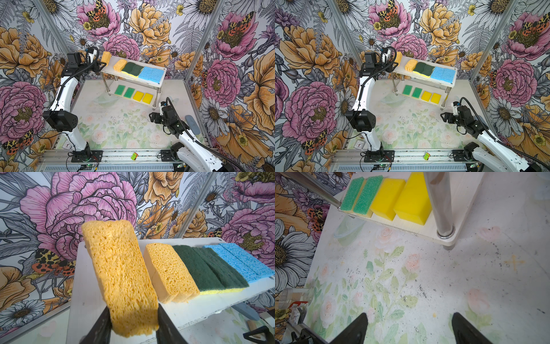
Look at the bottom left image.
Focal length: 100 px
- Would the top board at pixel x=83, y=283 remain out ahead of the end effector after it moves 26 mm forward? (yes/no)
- yes
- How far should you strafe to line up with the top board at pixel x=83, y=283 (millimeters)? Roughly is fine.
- My estimate is 81 mm to the left.
